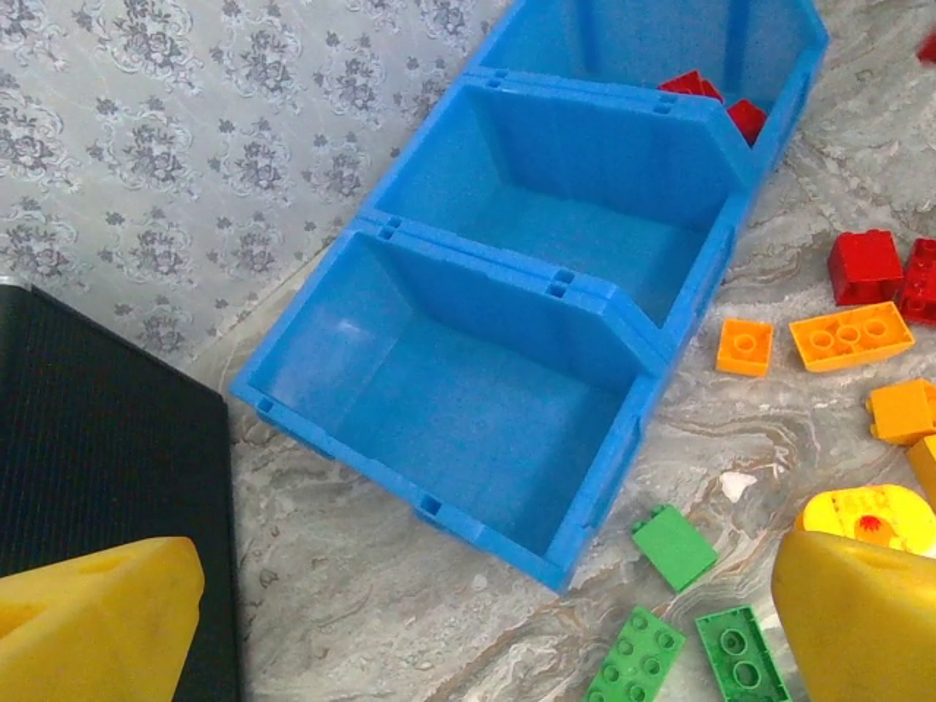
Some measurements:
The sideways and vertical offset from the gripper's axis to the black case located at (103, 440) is 0.237 m left and 0.132 m down.
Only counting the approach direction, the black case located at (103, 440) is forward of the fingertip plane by 0.225 m.
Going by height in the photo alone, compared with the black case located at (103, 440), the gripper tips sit lower.
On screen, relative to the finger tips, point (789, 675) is lower.
